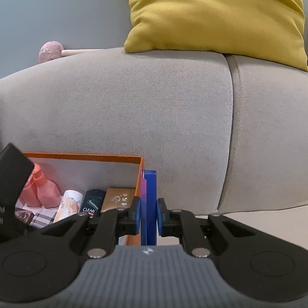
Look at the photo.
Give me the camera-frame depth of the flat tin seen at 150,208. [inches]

4.7 inches from the camera.

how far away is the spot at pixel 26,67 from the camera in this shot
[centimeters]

Approximately 41.2 centimeters.

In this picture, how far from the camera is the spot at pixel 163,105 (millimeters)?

The camera is 300 millimeters from the spot at pixel 163,105.

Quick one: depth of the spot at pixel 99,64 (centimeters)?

It's about 29.7 centimeters away.

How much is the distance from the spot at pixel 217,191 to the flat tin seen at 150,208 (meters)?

About 0.260 meters.

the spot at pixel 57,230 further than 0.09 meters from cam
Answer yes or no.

No

